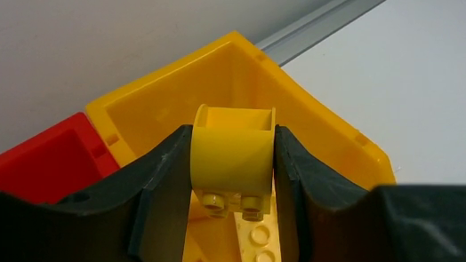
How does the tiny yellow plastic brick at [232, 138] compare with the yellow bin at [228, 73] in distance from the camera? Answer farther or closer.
closer
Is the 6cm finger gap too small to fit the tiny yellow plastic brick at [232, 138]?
No
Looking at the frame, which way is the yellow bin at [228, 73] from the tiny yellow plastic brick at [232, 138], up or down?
up
